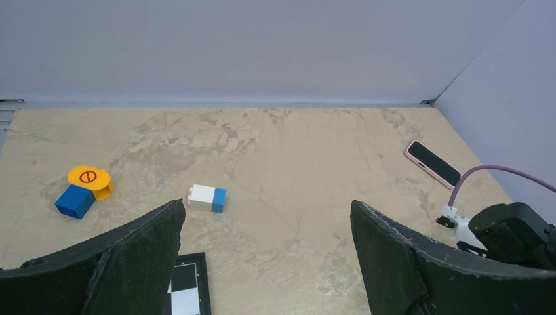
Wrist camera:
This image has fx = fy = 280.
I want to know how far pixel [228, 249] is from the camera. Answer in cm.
Looks like 47.3cm.
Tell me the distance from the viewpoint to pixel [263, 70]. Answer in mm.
It's roughly 662mm from the lens.
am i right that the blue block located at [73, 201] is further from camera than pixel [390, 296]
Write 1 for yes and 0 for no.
1
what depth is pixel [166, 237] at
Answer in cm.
I'd estimate 12.3cm.
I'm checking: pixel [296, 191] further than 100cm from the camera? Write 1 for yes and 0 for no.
0
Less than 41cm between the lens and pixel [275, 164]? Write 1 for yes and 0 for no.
0
